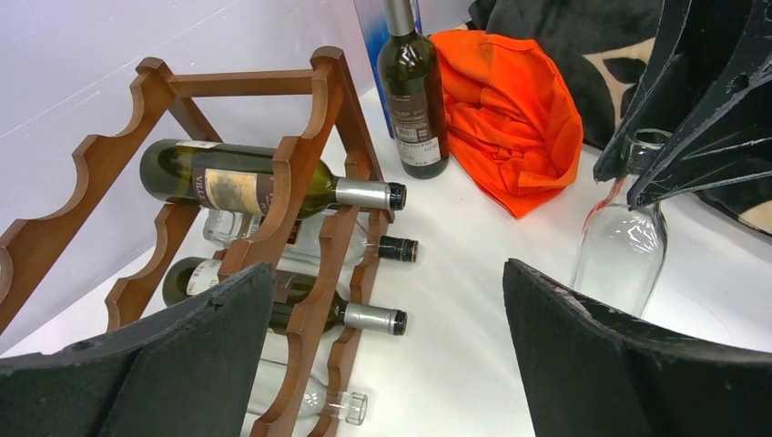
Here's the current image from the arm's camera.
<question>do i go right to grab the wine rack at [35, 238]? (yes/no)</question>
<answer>no</answer>
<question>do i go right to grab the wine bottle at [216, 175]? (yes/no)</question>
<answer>no</answer>
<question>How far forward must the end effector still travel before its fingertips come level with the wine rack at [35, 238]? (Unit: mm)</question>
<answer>110 millimetres or so.</answer>
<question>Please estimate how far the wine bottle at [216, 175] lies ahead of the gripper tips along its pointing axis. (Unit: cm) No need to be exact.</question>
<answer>The wine bottle at [216, 175]: 22 centimetres.</answer>
